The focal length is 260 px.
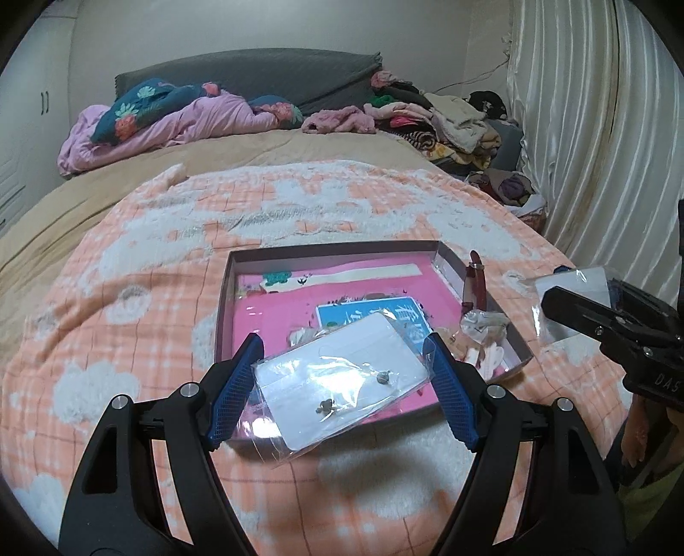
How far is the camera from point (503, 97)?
144.9 cm

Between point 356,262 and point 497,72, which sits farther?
point 497,72

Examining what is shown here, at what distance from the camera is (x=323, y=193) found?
57.4cm

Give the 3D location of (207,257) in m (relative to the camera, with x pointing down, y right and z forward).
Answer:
(-0.022, -0.191, 0.341)

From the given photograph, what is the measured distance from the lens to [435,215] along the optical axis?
0.550 meters

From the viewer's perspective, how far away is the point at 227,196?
520 mm

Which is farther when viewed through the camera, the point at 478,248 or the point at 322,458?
the point at 478,248

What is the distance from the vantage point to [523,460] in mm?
162

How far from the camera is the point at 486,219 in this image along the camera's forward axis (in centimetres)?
56.7

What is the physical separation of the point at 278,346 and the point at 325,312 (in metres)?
0.067

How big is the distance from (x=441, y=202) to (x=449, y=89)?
2.000 metres

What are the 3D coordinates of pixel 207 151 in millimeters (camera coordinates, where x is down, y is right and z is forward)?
(-500, -552, 904)

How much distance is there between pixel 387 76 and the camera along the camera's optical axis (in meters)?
1.567

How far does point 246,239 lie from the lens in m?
0.394

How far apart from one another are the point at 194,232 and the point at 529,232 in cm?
73.4

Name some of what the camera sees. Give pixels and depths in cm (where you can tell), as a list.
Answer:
- white earring card (337, 380): 9.5 cm
- red watch strap (478, 286): 28.2 cm
- shallow box (299, 252): 33.5 cm
- curtain (598, 128)

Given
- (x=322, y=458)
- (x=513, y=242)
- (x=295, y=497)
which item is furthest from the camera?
(x=513, y=242)

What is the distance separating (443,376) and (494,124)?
214.2 cm
